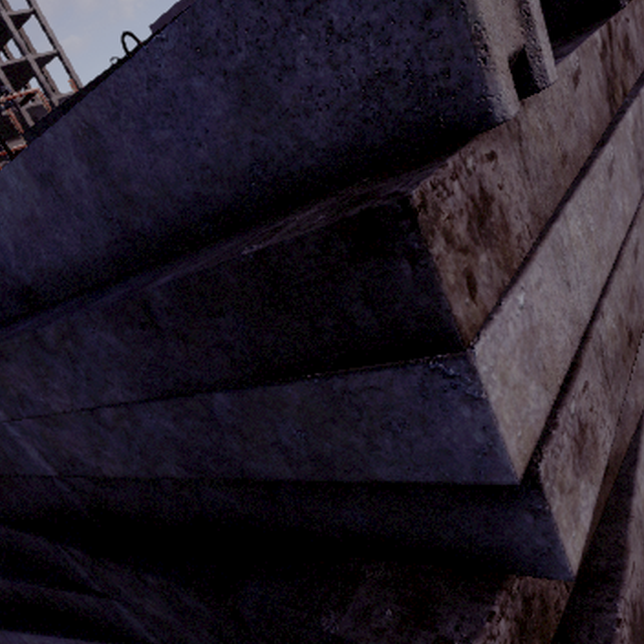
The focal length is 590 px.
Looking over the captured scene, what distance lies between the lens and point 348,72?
1373 millimetres

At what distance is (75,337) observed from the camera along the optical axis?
1718mm

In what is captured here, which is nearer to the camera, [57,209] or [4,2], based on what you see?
[57,209]

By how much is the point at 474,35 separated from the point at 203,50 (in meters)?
0.68

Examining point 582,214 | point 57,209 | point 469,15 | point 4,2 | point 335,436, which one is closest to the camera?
point 469,15

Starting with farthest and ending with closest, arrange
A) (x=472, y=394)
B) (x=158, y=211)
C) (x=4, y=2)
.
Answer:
(x=4, y=2)
(x=158, y=211)
(x=472, y=394)

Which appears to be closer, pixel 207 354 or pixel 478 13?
pixel 478 13

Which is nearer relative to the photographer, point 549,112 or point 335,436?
point 335,436

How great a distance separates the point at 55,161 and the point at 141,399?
0.93 m

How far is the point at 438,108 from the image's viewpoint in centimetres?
130

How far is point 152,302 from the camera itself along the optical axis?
4.79 ft

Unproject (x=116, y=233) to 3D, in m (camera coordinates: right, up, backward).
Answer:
(-0.72, 0.30, -2.11)

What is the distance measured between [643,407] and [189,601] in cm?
175

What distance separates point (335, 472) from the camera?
140 centimetres

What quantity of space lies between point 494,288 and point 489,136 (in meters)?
0.33

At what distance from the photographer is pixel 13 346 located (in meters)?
1.94

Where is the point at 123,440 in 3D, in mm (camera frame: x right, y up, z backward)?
(-657, -395, -1890)

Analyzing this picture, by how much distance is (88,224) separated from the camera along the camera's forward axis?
2173 millimetres

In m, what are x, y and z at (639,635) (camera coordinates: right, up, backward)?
(0.89, -0.88, -1.54)

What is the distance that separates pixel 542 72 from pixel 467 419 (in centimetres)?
85

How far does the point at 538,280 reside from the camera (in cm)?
135

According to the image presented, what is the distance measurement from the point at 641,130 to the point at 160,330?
2046 mm

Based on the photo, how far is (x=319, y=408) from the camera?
132 centimetres
